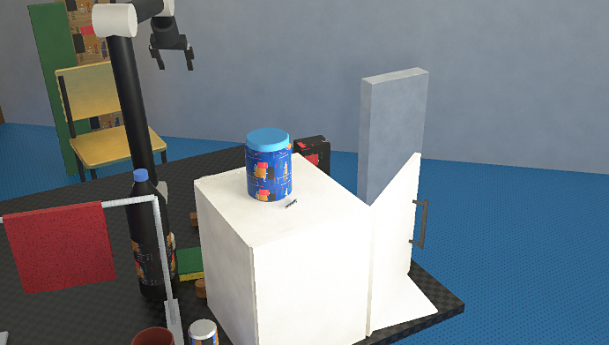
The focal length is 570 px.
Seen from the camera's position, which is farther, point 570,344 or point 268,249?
point 570,344

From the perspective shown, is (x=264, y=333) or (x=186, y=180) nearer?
(x=264, y=333)

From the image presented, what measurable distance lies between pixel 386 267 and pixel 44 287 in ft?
2.238

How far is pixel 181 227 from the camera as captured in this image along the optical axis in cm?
158.6

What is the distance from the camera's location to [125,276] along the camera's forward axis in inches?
54.91

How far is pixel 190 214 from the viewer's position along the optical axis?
5.232 feet

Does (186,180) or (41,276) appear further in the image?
(186,180)

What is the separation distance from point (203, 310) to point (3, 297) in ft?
1.573

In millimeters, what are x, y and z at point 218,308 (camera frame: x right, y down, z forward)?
(-186, 292, 1226)

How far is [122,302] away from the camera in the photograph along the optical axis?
1312 mm

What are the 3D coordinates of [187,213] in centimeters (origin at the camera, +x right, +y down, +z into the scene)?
(-33.9, 11.8, 165.1)

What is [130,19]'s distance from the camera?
1158 mm

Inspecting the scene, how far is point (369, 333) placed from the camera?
120.3 cm

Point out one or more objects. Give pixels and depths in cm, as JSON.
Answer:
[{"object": "sponge", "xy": [189, 264], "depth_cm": 139.5}, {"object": "jar", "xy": [268, 164], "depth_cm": 103.6}, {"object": "bottle", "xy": [148, 239], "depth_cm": 124.2}]

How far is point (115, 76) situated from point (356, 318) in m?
0.716

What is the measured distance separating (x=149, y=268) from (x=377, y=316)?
516 mm

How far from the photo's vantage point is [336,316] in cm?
112.8

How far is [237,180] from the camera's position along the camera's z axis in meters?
1.156
